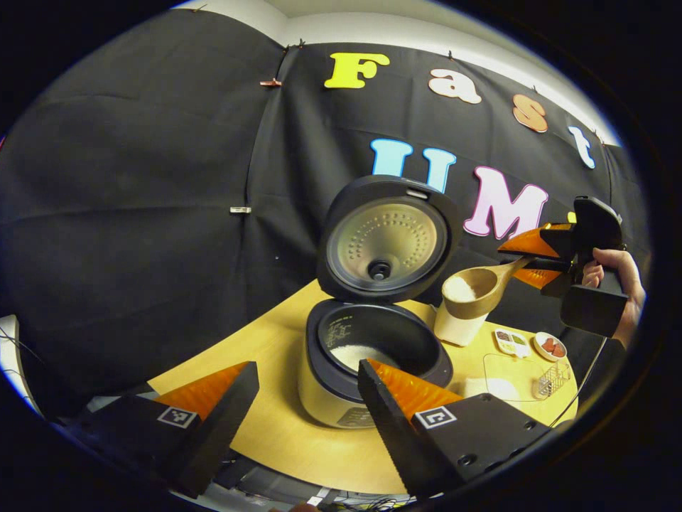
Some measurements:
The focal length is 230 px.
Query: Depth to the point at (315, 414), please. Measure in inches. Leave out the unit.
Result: 10.1
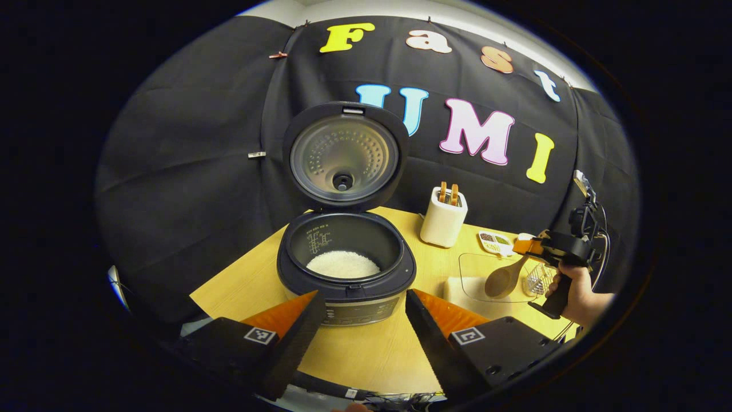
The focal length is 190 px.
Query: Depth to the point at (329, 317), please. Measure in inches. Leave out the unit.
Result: 9.3
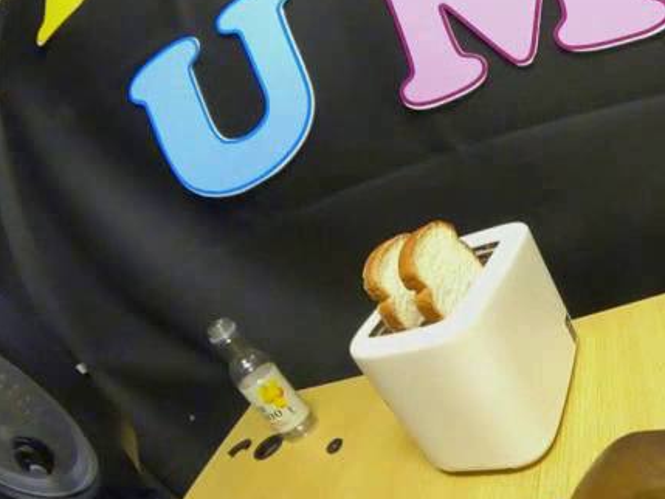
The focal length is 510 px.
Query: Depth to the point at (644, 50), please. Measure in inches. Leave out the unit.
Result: 18.3
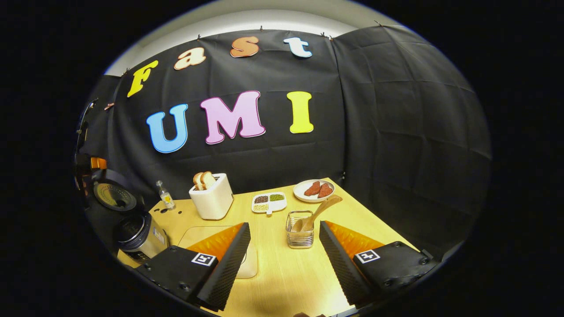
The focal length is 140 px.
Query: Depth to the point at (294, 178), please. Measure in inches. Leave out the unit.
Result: 35.8
